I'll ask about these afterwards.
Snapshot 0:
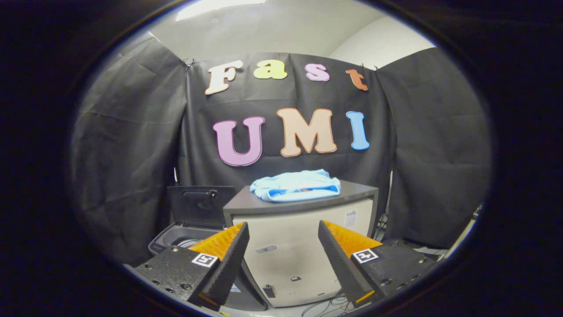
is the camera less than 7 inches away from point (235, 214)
no
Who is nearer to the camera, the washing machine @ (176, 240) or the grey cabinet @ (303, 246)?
the grey cabinet
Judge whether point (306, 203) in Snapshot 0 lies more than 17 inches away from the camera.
no
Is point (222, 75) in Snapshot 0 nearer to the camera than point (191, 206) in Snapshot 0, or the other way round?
point (191, 206) in Snapshot 0
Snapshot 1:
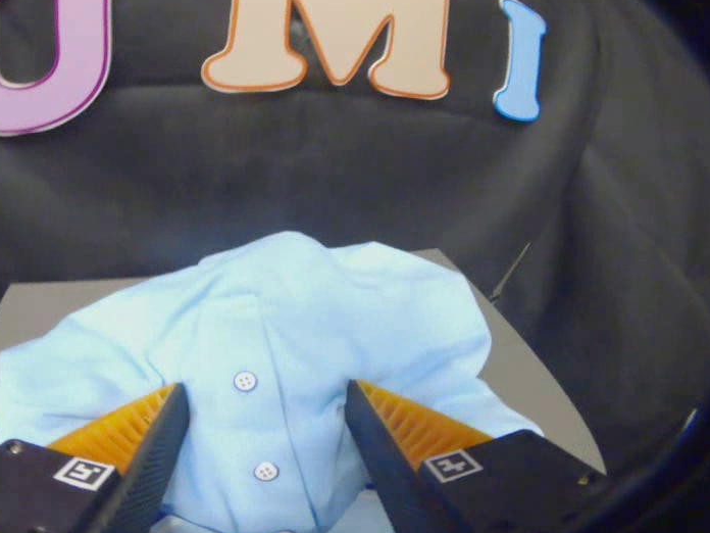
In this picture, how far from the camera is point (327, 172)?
about 19.8 inches
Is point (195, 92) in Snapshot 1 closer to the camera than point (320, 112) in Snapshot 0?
yes
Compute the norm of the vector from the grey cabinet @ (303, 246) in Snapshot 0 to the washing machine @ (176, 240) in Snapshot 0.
about 25.4 inches
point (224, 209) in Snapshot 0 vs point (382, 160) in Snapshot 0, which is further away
point (382, 160) in Snapshot 0
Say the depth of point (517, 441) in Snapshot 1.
about 3.1 inches
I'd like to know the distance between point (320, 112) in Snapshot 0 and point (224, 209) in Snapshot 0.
about 32.9 inches
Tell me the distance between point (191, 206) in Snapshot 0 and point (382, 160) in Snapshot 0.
about 51.7 inches
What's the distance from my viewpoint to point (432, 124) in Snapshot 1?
about 20.2 inches
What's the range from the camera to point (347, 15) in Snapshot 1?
about 12.7 inches
